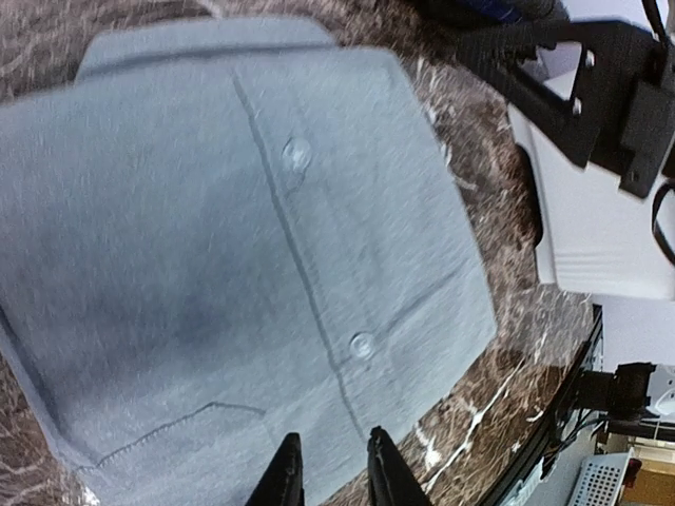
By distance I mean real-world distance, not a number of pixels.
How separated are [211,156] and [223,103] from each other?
2.4 cm

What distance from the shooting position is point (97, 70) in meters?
0.118

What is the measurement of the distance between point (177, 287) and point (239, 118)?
0.072m

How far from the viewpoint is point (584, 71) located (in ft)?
0.350

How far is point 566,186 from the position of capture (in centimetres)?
30.9

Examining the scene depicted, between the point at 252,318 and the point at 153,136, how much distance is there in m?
0.081

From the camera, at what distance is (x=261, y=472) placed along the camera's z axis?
0.140m

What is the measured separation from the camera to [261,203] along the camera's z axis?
0.466 ft

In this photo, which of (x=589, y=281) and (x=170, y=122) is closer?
(x=170, y=122)

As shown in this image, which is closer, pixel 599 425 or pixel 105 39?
pixel 105 39

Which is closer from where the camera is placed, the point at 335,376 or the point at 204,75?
the point at 204,75

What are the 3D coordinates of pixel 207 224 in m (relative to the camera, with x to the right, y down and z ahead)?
(-0.046, -0.011, 0.131)

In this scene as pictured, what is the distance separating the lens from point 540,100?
0.132 metres

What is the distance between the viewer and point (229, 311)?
135mm

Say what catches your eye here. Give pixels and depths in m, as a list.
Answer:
- folded grey shirt (211, 265): 0.132 m
- bench (475, 406): 0.284 m

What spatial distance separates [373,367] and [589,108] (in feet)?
0.498

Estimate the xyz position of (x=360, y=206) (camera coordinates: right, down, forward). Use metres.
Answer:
(0.015, -0.023, 0.169)

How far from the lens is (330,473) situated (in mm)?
153
